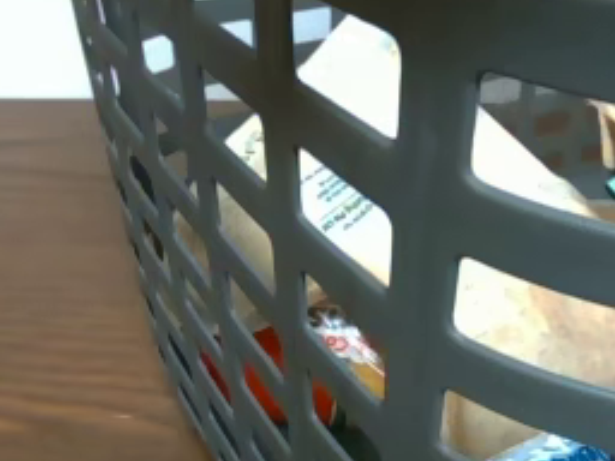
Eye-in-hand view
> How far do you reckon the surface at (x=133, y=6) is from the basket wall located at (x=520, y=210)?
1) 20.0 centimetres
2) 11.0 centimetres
2
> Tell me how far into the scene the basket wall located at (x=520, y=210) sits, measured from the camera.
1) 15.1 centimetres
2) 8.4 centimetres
2
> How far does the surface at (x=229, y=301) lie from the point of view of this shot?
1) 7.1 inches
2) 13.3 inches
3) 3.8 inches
1
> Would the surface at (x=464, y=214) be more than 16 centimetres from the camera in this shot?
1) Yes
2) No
2
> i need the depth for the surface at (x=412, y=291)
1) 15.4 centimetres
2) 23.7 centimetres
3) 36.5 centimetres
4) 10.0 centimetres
4
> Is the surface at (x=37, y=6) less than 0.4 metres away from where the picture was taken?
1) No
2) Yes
1
